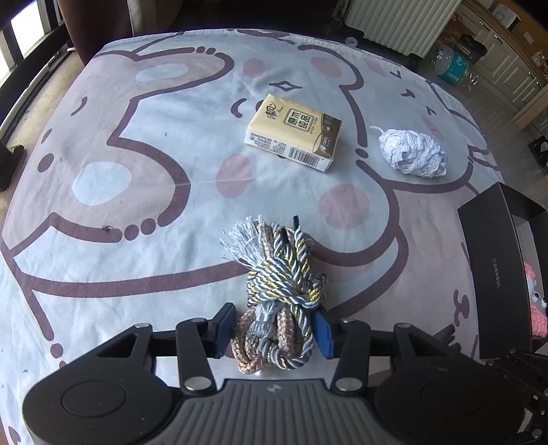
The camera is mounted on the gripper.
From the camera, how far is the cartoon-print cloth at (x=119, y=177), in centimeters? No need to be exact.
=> ~18 cm
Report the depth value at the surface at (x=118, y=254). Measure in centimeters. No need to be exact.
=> ~16 cm
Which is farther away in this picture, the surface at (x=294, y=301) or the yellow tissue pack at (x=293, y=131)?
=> the yellow tissue pack at (x=293, y=131)
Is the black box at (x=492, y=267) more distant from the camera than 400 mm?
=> no
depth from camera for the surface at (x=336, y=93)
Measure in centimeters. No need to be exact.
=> ~26 cm
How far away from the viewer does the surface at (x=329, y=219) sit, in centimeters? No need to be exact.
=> ~20 cm
